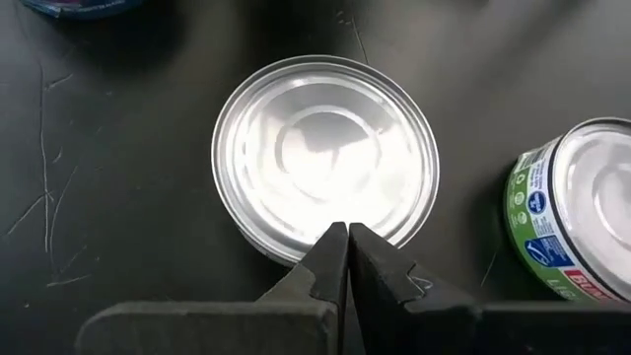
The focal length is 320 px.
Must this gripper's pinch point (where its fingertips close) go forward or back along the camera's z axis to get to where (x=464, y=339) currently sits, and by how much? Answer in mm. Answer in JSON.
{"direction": "back", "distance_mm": 72}

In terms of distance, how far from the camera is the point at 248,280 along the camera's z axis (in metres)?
0.126

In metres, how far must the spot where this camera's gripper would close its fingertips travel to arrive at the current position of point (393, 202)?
0.021

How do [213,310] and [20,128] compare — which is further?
[20,128]

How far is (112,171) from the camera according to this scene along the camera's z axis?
0.131 metres

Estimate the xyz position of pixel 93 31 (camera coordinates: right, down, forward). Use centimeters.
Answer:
(-10.5, -7.0, 14.8)

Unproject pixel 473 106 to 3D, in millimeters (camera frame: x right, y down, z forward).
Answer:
(83, -40, 170)

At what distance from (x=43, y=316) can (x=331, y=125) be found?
12.3 cm

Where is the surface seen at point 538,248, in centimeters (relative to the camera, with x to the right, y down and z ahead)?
(9.2, 2.8, 13.1)

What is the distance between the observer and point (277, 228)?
0.108 meters

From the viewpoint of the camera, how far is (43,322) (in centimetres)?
11.1

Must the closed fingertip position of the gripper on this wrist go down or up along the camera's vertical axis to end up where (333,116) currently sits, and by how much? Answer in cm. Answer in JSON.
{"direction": "up", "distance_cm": 4.3}

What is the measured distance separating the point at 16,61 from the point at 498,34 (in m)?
0.247

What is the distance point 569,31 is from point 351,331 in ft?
0.738

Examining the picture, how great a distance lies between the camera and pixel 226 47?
156 mm

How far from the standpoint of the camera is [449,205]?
15.0 cm

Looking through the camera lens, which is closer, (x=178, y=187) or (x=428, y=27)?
(x=178, y=187)

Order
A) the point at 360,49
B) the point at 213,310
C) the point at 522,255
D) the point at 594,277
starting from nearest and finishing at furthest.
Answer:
1. the point at 213,310
2. the point at 594,277
3. the point at 522,255
4. the point at 360,49

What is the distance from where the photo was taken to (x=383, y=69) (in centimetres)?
16.7

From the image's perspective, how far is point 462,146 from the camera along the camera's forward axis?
161 millimetres

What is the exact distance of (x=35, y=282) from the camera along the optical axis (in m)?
0.114

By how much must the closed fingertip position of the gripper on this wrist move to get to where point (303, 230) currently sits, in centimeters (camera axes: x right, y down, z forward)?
(-1.5, -0.2, -0.1)

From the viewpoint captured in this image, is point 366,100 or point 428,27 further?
point 428,27

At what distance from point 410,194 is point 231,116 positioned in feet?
0.228

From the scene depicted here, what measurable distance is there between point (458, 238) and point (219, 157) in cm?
11.0

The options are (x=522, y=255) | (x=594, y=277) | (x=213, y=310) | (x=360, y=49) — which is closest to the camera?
(x=213, y=310)

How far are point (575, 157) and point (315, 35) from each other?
0.431 ft
